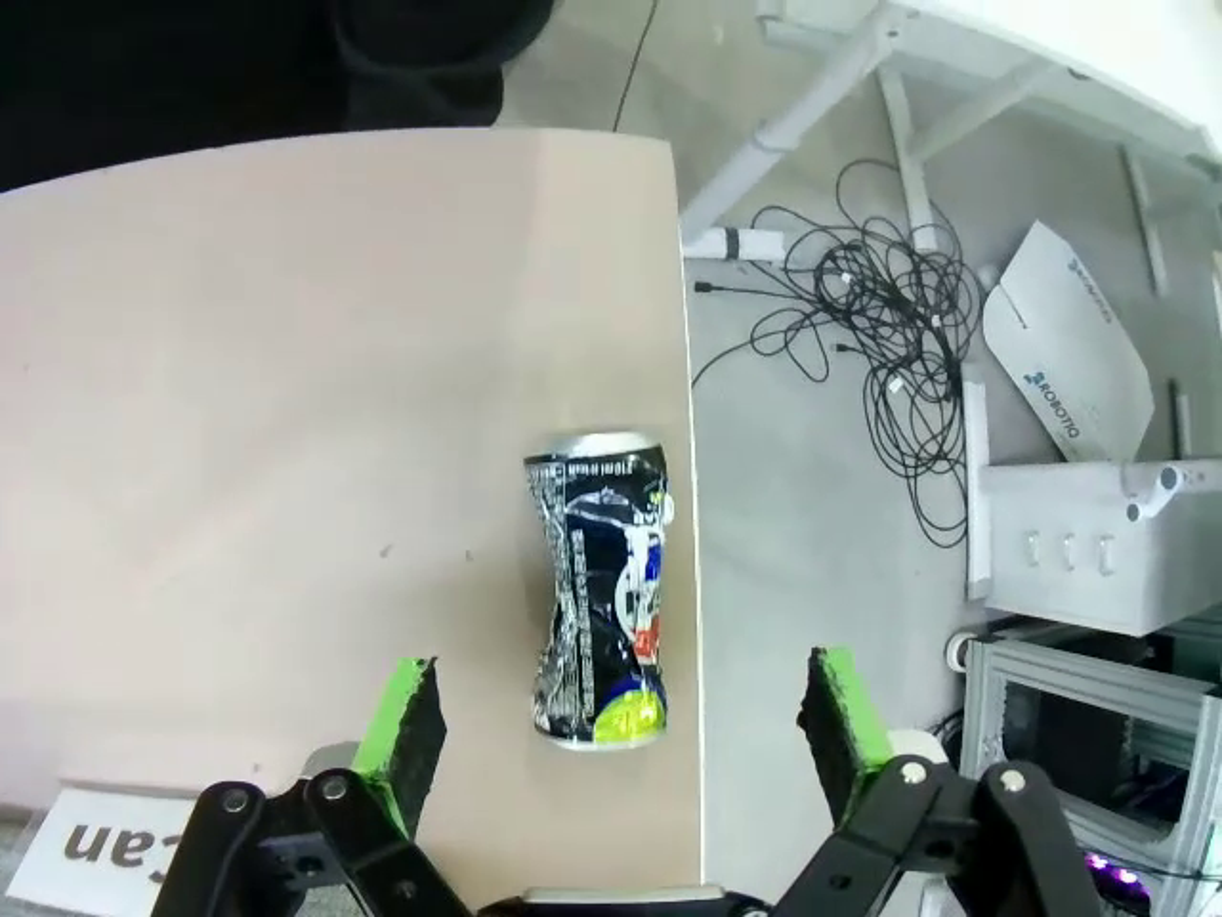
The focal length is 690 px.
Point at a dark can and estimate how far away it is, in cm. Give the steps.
Location: (602, 591)
Opposite edges: (597, 433), (607, 750)
Size in pixels = √((607 - 597)² + (750 - 433)²) = 317 px
Actual size ≈ 11.1 cm
Depth = focal length · actual size / size in pixels = 690 · 11.1 / 317 = 24.2 cm
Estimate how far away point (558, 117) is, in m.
1.195
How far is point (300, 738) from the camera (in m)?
0.255
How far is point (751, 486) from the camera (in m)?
1.209
